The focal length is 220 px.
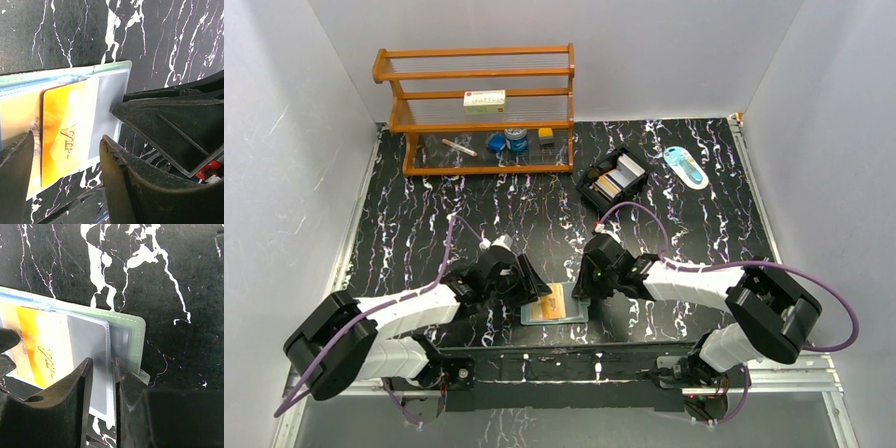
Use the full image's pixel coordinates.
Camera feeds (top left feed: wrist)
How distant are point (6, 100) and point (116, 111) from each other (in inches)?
3.95

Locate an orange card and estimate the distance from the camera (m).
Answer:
(64, 135), 0.169 m

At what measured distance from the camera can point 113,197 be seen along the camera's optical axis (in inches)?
4.12

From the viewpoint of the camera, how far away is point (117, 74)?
20.4 centimetres

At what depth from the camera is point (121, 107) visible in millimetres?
198

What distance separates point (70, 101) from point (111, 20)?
0.240ft

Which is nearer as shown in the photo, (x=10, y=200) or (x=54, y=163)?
(x=10, y=200)

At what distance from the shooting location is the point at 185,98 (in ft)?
0.600

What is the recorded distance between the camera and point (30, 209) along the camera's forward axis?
0.189 meters

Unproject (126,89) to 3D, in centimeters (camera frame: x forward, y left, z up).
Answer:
(22.8, -1.3, 2.2)

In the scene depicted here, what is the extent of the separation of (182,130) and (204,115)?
0.019m

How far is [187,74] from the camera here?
36.5 cm

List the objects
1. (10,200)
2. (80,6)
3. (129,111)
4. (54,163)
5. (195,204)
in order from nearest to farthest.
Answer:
1. (195,204)
2. (10,200)
3. (80,6)
4. (54,163)
5. (129,111)

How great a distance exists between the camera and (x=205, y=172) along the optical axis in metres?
0.195

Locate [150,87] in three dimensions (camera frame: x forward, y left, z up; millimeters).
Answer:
(284, -46, 29)

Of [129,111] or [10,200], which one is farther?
[129,111]

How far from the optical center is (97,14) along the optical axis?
163 millimetres
